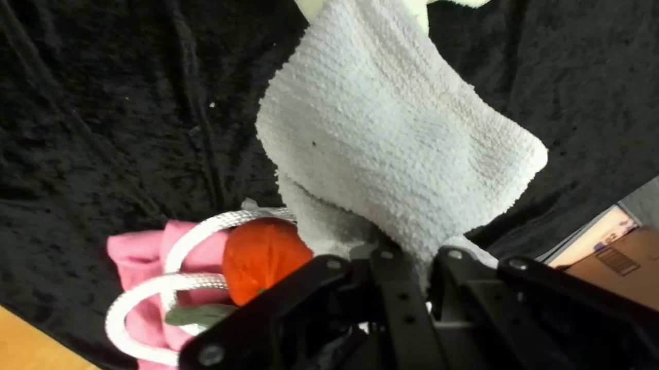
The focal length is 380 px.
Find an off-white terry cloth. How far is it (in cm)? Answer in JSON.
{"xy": [397, 154], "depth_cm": 13.6}
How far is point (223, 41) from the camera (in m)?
0.31
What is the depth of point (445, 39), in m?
0.32
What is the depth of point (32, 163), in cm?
34.1
